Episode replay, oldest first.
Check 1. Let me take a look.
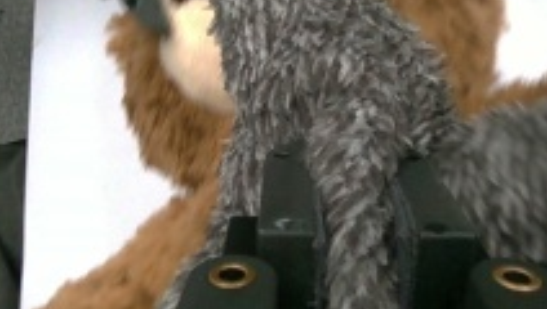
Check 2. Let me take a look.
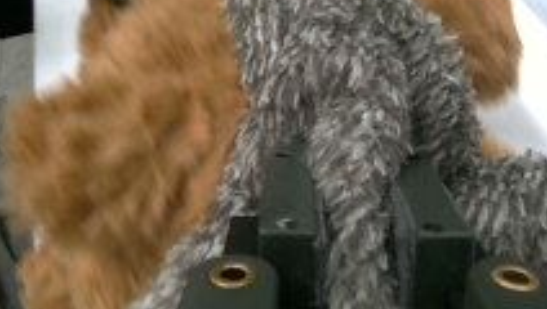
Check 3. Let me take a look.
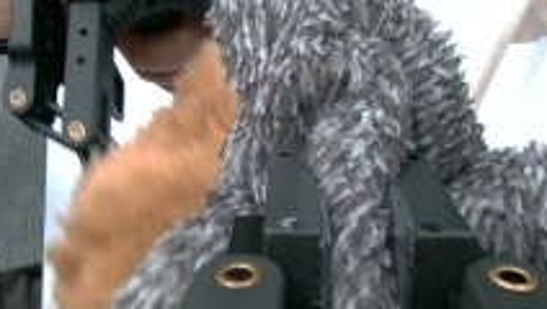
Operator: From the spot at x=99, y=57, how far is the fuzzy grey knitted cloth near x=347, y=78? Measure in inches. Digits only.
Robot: 4.6
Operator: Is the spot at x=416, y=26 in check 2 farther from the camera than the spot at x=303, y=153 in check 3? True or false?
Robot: true
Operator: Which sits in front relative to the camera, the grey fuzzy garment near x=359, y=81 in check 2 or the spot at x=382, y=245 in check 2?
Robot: spot at x=382, y=245 in check 2
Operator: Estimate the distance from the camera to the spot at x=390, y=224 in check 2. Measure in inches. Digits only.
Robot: 3.4
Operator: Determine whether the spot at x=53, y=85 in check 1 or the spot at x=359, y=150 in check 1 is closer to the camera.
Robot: spot at x=359, y=150 in check 1
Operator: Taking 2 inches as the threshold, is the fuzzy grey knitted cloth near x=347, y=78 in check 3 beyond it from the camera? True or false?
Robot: true
